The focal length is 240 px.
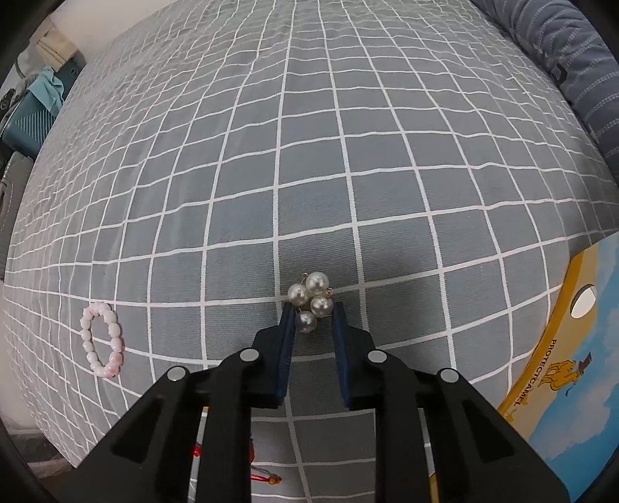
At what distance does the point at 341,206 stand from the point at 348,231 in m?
0.017

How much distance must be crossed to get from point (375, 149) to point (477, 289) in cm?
11.5

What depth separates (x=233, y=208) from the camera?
0.493 ft

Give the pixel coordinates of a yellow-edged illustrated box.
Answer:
(569, 372)

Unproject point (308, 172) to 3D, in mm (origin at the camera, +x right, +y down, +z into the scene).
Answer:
(-5, -53, 153)

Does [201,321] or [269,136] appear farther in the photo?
[269,136]

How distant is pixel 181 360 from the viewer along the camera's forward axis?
4.74 inches

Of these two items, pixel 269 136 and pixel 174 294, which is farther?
pixel 269 136

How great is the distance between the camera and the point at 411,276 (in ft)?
0.412

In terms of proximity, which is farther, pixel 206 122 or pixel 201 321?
pixel 206 122

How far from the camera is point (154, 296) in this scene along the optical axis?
5.31 inches

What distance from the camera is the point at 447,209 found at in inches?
5.34

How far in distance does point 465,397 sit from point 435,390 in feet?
0.038

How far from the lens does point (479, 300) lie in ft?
0.381

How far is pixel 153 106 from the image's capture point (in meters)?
0.217

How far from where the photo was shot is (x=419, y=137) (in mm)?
157

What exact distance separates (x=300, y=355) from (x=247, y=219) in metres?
0.089

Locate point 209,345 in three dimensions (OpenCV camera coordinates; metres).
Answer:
(-0.064, 0.056, 0.123)
